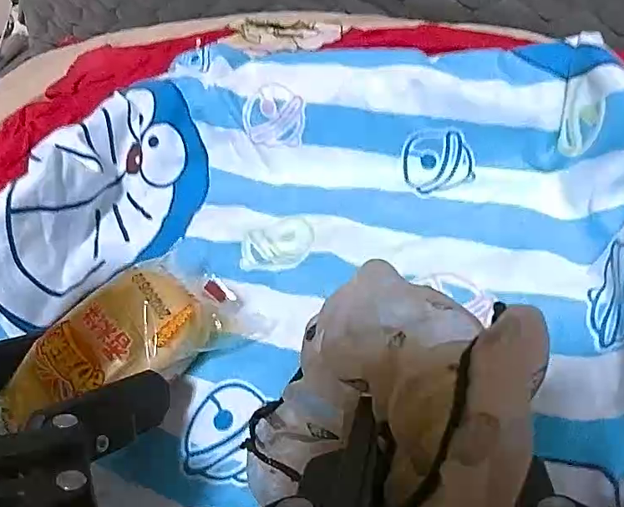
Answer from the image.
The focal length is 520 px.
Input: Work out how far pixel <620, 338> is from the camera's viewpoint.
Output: Roughly 139 millimetres from the viewpoint.
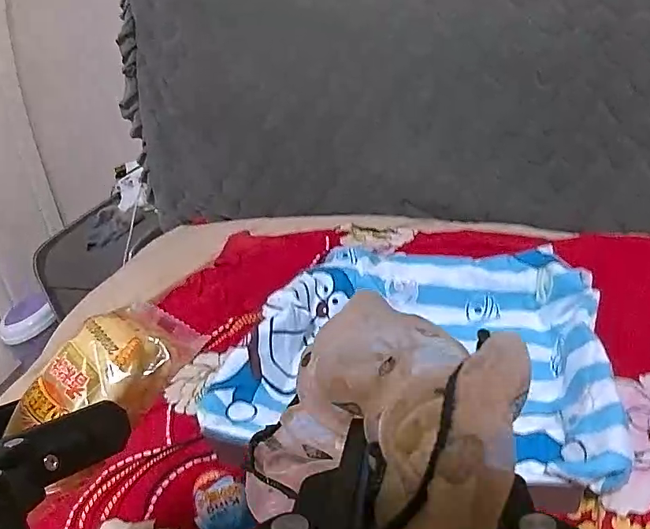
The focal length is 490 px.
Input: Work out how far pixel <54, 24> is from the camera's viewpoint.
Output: Roughly 1212 millimetres from the viewpoint.
